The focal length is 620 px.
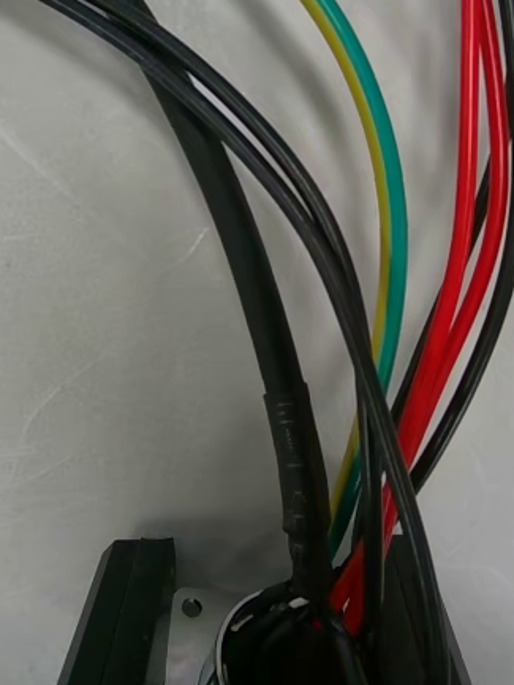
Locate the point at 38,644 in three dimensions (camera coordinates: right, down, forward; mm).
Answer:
(-36, 50, 110)

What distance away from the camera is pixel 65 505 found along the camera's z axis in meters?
0.103

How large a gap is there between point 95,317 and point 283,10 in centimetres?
5.3

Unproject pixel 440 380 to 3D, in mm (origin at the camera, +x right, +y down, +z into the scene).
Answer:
(27, 6, 92)

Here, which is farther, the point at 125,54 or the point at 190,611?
the point at 190,611

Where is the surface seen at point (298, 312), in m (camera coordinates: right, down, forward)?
(0.006, -0.005, 0.098)

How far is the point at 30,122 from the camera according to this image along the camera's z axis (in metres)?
0.086

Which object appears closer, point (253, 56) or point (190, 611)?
point (253, 56)

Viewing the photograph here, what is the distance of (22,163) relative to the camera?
88mm

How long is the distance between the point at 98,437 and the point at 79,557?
0.070ft

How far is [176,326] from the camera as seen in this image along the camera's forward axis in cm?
9.6

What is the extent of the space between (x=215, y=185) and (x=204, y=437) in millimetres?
41

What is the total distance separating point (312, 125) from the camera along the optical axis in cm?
9.0

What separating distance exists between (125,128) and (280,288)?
33 mm

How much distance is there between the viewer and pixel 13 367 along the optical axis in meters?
0.096

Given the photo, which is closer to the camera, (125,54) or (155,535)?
(125,54)

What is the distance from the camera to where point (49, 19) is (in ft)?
0.271

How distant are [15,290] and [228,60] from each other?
4.6 cm

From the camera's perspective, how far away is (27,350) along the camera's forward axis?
96 millimetres

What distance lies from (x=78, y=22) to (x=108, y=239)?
30mm

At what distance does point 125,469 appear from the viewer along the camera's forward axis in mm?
102
